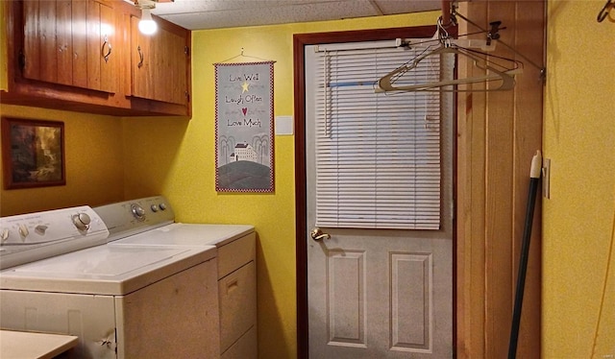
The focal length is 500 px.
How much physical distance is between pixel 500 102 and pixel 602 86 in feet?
2.06

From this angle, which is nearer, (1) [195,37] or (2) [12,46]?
(2) [12,46]

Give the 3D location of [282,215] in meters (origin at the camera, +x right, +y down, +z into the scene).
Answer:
(-0.15, 0.22, 3.01)

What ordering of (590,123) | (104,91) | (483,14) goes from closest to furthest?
1. (590,123)
2. (483,14)
3. (104,91)

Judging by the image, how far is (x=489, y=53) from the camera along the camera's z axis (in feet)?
5.25

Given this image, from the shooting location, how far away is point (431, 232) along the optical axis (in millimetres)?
2799

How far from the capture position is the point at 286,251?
3.02 m

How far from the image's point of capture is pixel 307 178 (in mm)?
2975

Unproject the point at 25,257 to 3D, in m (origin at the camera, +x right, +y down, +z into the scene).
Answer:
(-1.12, 0.31, 1.97)

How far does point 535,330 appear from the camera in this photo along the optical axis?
1.58 meters

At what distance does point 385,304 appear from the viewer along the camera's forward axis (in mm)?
2877

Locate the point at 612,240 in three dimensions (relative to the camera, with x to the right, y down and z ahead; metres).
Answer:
(0.56, 0.11, 0.91)

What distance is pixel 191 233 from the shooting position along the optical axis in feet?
9.05

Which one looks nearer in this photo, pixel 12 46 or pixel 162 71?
pixel 12 46

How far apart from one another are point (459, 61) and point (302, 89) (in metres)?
1.23

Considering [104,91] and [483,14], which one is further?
[104,91]

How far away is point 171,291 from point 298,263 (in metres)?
1.11

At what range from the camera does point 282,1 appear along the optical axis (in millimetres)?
2508

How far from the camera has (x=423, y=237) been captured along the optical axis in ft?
9.23

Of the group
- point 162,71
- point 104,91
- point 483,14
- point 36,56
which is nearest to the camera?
point 483,14

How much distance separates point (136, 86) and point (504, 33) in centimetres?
180

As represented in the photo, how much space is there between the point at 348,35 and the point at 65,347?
2.10 metres

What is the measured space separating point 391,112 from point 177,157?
4.48 ft
